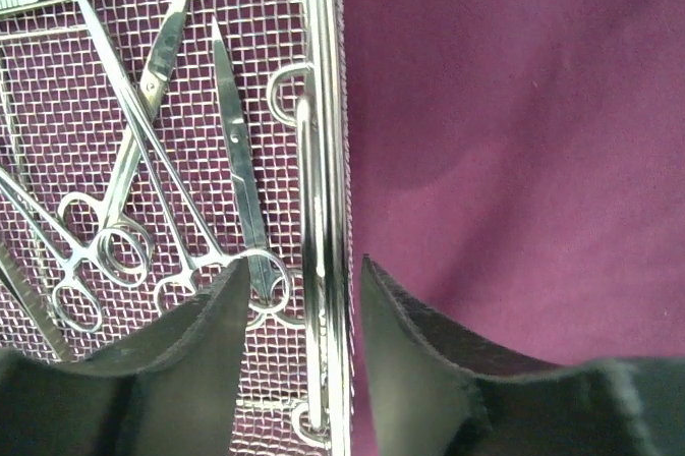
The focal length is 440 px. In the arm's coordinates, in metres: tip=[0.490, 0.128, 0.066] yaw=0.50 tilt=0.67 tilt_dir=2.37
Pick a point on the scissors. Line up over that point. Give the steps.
Scissors: at (83, 252)
Going straight down, the gripper lands at: (305, 263)
Gap right in the picture ~ -0.117 m
Gap up in the picture ~ -0.015 m, ignoring height (the point only appears above the landing spot because of the viewpoint)
Picture right, in the arm's axes = (cos(yaw), sin(yaw)) = (cos(0.50), sin(0.50)) = (0.878, 0.479)
Picture up, in the arm's axes = (-sin(yaw), cos(yaw)) = (-0.479, 0.878)
Move = gap right * picture right + gap up * picture up = -0.117 * (0.878, 0.479) + (-0.015) * (-0.479, 0.878) = (-0.096, -0.069) m
Goal = tip + move = (0.490, 0.128) + (-0.096, -0.069) = (0.394, 0.059) m
Distance to move = sqrt((-0.096)**2 + (-0.069)**2) = 0.118 m
Lined up to begin with (within 0.02 m)? 0.118 >= 0.02, so no
